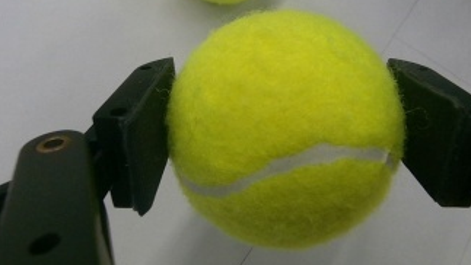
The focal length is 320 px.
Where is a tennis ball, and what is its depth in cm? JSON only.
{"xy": [286, 111], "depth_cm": 7.5}
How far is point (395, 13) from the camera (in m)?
0.222
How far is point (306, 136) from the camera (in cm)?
7.5
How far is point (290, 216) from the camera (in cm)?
8.0
